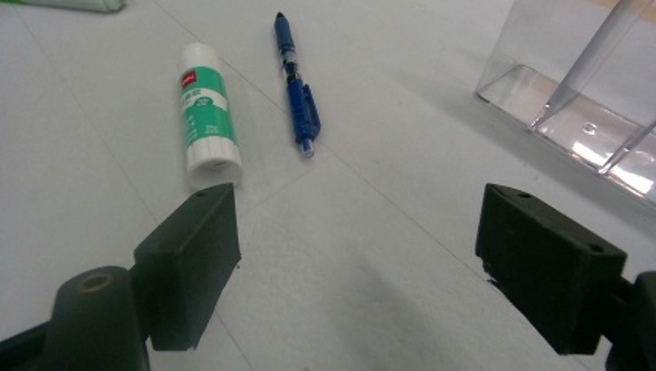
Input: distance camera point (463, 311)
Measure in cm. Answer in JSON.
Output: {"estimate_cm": 13.6}
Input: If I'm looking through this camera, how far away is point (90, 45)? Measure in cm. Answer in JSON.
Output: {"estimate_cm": 24.3}
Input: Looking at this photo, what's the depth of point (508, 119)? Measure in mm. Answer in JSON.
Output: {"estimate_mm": 204}
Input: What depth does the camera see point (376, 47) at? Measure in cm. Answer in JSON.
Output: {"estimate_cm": 24.8}
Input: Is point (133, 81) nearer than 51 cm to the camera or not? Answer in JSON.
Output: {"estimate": true}
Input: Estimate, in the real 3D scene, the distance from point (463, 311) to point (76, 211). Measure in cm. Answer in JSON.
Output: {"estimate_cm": 18.1}
